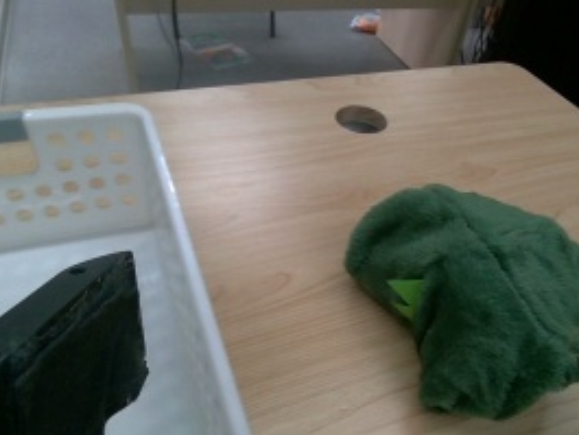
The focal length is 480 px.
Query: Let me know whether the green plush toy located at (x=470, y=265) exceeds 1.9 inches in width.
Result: Yes
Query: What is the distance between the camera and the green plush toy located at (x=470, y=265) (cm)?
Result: Roughly 23.4 centimetres from the viewpoint.
